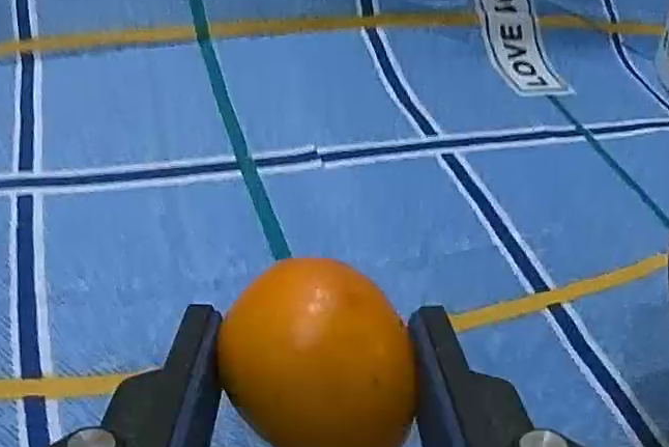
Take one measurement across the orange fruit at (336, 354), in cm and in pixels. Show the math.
Real size ≈ 3.3 cm
Edge pixels: (253, 429), (392, 305)
Apparent size = √((392 - 253)² + (429 - 305)²) = 186 px
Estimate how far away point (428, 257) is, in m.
0.199
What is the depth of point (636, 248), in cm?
21.2
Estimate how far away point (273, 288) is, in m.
0.109
